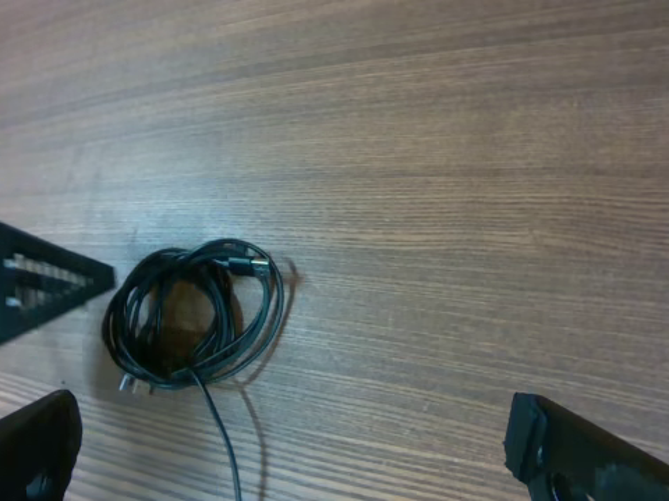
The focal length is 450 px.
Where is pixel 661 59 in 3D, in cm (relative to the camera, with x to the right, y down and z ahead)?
(19.4, -11.4, 28.1)

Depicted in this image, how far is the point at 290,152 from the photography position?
344 mm

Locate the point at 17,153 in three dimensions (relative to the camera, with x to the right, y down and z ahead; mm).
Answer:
(-340, -104, 457)

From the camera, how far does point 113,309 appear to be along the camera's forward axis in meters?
0.330

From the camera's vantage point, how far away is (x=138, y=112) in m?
0.415

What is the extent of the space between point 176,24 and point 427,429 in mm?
429

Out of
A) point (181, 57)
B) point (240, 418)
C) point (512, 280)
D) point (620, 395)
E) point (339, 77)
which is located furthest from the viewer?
point (181, 57)

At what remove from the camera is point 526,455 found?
0.309ft

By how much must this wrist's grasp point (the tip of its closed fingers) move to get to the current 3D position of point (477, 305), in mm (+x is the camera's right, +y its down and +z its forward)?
(89, -3, 174)

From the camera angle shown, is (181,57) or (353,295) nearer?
(353,295)

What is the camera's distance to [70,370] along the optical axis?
34.5cm

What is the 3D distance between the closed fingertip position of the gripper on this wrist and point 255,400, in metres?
0.210

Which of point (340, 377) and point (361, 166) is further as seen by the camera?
point (361, 166)

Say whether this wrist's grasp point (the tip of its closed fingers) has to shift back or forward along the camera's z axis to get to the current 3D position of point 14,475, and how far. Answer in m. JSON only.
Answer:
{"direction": "back", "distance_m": 0.024}

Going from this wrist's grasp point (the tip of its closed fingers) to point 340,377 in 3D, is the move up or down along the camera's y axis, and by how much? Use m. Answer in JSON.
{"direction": "down", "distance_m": 0.044}

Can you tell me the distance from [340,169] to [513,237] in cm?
12.4

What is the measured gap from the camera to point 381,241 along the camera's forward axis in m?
0.299

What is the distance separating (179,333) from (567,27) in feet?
1.113

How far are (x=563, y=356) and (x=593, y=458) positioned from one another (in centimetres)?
19.1

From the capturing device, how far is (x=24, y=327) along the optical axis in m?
0.231

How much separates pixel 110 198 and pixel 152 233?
6.7cm

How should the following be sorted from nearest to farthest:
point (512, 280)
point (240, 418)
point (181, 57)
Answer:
point (512, 280) → point (240, 418) → point (181, 57)

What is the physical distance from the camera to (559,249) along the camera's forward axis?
265mm

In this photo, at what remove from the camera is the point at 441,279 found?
0.279m

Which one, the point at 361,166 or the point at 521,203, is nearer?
the point at 521,203

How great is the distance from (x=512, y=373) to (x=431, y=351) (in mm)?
44

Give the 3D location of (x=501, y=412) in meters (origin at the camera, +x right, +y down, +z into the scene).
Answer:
(0.088, 0.087, 0.247)
